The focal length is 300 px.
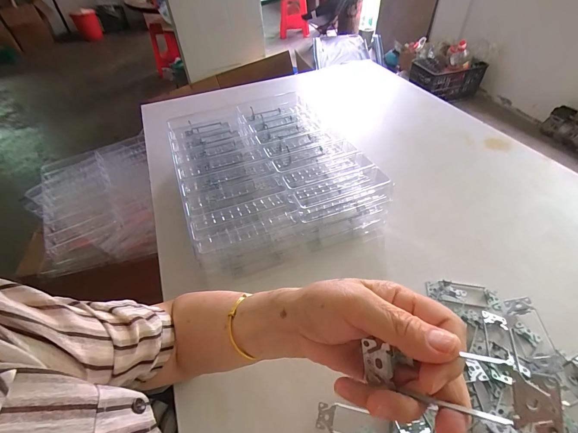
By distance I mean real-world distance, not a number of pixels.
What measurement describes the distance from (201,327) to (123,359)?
0.081 meters

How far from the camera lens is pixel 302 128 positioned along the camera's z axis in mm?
680

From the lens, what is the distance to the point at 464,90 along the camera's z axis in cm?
226.8

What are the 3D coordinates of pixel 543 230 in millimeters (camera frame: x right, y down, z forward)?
(468, 25, 545)

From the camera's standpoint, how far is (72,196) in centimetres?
88.2

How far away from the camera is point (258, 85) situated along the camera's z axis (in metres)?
1.162

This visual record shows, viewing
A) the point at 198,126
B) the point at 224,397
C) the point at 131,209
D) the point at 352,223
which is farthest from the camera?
the point at 131,209

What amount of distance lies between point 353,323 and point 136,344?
0.728 ft

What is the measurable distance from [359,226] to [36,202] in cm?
95.3

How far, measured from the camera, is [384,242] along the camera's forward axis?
1.833 feet

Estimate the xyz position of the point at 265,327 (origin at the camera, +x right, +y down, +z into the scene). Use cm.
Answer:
(-2.2, 10.1, 27.1)

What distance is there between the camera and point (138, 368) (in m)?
0.299

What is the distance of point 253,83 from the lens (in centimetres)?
109.4

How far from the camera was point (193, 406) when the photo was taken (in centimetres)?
38.7

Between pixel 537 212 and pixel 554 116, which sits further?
pixel 554 116

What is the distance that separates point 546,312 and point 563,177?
357 mm

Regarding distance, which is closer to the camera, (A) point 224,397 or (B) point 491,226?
(A) point 224,397

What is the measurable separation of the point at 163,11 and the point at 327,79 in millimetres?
1554

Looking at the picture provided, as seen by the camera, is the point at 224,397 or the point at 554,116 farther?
the point at 554,116

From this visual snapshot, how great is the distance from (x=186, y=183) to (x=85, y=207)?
0.465 m

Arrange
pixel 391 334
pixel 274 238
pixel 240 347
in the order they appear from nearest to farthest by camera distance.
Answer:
pixel 391 334, pixel 240 347, pixel 274 238

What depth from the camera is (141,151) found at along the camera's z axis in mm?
1026

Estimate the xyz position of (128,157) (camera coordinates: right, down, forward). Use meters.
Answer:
(-0.555, -0.205, 1.023)
